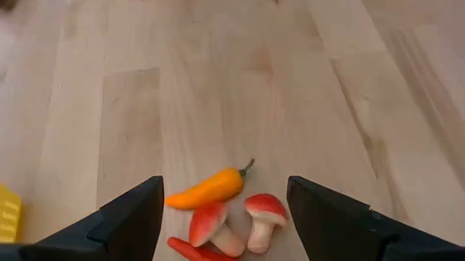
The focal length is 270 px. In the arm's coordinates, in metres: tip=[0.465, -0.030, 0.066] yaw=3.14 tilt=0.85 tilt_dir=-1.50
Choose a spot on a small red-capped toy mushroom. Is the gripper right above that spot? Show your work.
Small red-capped toy mushroom: at (209, 229)
Spot straight below the gripper: (229, 219)
Offset right in the picture ~ -0.011 m
Offset up in the picture ~ -0.006 m
Picture right, in the arm's axes = (cos(yaw), sin(yaw)) = (cos(3.14), sin(3.14)) = (-1.000, 0.002)
Picture up, in the arm's axes = (-sin(yaw), cos(yaw)) = (-0.002, -1.000)
Move = offset right * picture right + offset up * picture up = -0.011 * (-1.000, 0.002) + (-0.006) * (-0.002, -1.000) = (0.011, 0.006) m
Goal = tip + move = (0.465, -0.030) + (0.011, 0.006) = (0.476, -0.024) m
Distance to move = sqrt(0.011**2 + 0.006**2) = 0.013 m
Lined up (within 0.02 m)? 0.013 < 0.02, so yes
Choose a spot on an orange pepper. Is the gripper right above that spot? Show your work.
Orange pepper: at (222, 187)
Spot straight below the gripper: (229, 219)
Offset right in the picture ~ -0.004 m
Offset up in the picture ~ 0.021 m
Picture right, in the arm's axes = (cos(yaw), sin(yaw)) = (cos(3.14), sin(3.14)) = (-1.000, 0.002)
Picture up, in the arm's axes = (-sin(yaw), cos(yaw)) = (-0.002, -1.000)
Move = offset right * picture right + offset up * picture up = -0.004 * (-1.000, 0.002) + 0.021 * (-0.002, -1.000) = (0.004, -0.021) m
Goal = tip + move = (0.465, -0.030) + (0.004, -0.021) = (0.469, -0.051) m
Distance to move = sqrt(0.004**2 + (-0.021)**2) = 0.021 m
Lined up (within 0.02 m)? 0.021 >= 0.02, so no
